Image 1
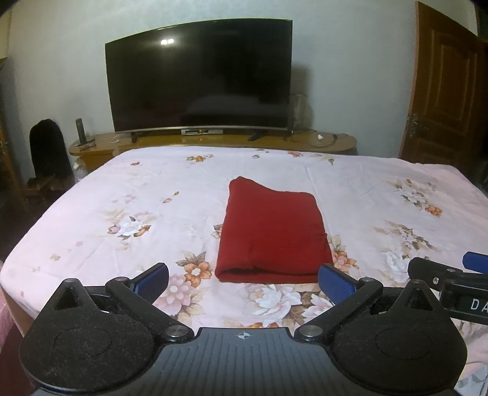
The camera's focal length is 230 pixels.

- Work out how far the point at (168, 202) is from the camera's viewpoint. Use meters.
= 0.608
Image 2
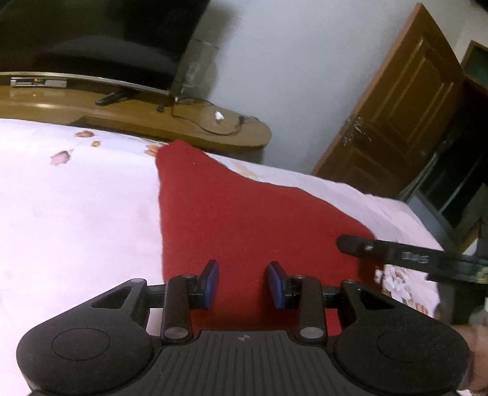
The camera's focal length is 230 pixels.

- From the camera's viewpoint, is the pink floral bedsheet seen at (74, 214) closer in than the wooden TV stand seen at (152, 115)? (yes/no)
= Yes
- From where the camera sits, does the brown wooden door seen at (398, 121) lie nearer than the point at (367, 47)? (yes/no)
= No
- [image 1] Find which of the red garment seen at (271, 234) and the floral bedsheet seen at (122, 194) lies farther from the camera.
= floral bedsheet
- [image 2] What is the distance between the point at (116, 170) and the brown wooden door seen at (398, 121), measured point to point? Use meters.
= 1.484
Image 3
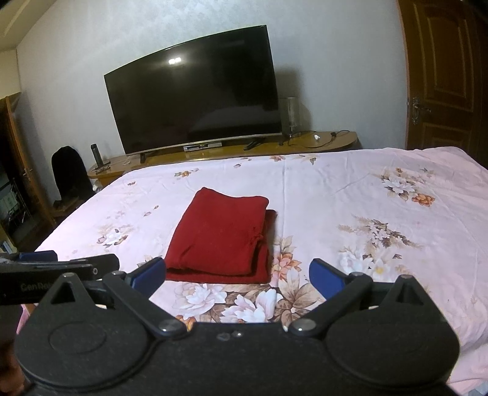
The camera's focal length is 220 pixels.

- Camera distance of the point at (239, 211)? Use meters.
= 0.534
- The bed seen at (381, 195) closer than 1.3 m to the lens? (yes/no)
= Yes
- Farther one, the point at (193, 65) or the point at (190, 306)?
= point at (193, 65)
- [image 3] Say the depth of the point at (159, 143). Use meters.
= 1.474
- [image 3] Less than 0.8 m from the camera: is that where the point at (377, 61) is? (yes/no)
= No
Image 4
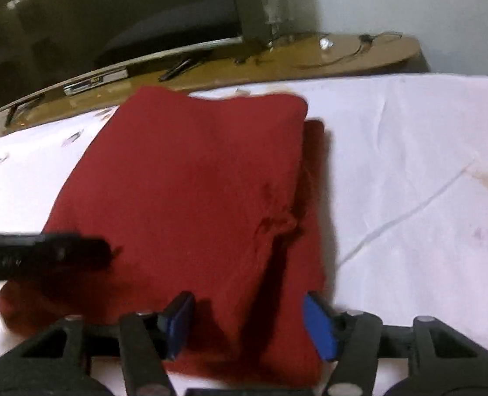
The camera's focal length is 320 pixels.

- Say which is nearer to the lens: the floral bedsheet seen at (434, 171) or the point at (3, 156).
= floral bedsheet seen at (434, 171)
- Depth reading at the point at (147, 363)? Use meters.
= 0.064
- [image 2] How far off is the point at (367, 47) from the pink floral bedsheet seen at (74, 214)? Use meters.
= 1.420
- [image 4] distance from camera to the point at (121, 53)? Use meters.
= 0.867
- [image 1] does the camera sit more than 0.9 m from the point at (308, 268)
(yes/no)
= No
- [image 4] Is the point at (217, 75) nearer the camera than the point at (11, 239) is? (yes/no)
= No
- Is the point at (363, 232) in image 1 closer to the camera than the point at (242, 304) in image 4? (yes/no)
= No
